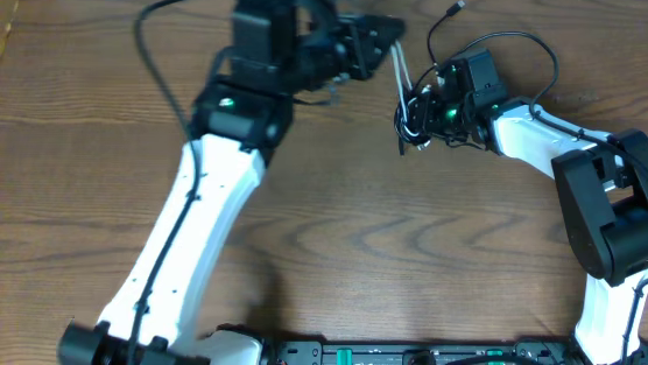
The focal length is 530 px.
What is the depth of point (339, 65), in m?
0.579
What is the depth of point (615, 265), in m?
0.501
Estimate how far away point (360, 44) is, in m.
0.559
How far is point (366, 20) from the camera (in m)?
0.562
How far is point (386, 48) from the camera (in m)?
0.622
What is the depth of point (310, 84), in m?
0.571
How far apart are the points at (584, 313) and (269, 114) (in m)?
0.449
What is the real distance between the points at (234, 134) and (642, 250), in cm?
39.4
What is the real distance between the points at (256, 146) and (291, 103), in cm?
6.8
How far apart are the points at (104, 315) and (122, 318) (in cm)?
1.6
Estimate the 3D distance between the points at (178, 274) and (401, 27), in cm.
37.8
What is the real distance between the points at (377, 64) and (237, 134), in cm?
20.1
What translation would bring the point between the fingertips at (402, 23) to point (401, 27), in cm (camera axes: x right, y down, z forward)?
-0.2, 0.6, -0.7
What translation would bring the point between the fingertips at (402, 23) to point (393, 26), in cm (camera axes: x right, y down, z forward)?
-1.1, 0.4, -0.4
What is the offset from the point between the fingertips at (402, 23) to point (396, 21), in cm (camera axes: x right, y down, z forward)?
-0.8, 0.1, -1.5
